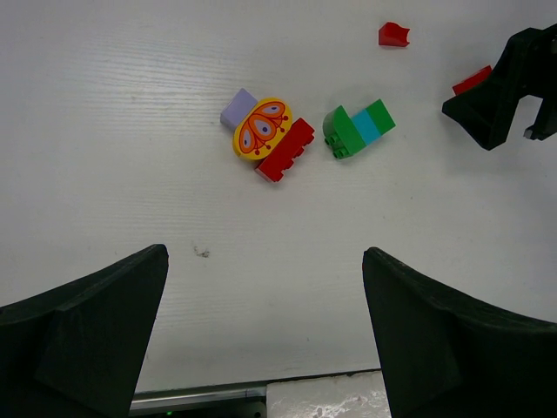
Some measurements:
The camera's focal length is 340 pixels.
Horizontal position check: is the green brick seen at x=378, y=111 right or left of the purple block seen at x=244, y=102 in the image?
right

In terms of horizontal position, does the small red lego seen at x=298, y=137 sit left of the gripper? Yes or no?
no

